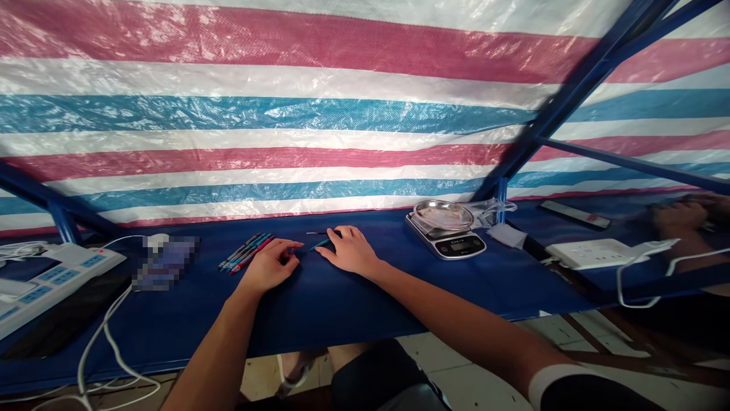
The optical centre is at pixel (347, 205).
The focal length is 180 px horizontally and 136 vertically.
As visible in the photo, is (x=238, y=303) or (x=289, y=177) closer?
(x=238, y=303)

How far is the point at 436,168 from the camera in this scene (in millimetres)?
516

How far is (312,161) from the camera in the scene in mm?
484

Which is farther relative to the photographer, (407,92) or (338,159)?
(338,159)

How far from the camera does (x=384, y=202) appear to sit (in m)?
0.588

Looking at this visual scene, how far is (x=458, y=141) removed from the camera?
0.460 m

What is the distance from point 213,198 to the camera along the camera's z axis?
530mm

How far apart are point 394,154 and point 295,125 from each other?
0.255m

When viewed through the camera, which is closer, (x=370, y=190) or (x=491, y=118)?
(x=491, y=118)

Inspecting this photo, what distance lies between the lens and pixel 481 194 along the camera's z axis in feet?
1.955

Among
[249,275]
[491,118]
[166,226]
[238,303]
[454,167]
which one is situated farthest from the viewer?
[166,226]

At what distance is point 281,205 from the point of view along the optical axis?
56.6 cm

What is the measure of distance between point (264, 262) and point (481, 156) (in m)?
0.631

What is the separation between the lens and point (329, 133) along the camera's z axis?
16.50 inches

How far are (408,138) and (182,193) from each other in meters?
0.638

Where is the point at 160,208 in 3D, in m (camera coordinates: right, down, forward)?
(-0.551, 0.013, 0.525)

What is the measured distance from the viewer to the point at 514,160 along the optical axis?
474 mm

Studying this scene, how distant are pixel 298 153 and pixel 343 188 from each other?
18.0cm

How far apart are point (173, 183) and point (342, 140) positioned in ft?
1.579

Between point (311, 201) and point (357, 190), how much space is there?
15.3cm

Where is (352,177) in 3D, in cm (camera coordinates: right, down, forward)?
(1.4, -11.0, 53.0)

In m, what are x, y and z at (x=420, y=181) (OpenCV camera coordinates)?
(0.225, -0.094, 0.550)

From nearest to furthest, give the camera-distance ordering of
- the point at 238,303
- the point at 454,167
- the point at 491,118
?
the point at 238,303 → the point at 491,118 → the point at 454,167
